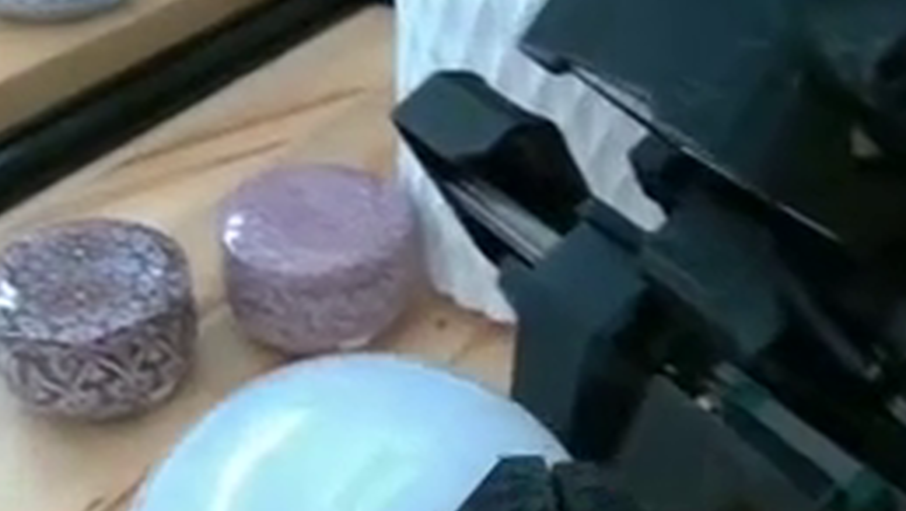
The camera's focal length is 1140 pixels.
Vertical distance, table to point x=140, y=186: 0.0 in
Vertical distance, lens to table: 9.4 in
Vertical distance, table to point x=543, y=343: 4.3 in
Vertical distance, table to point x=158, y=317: 1.4 in
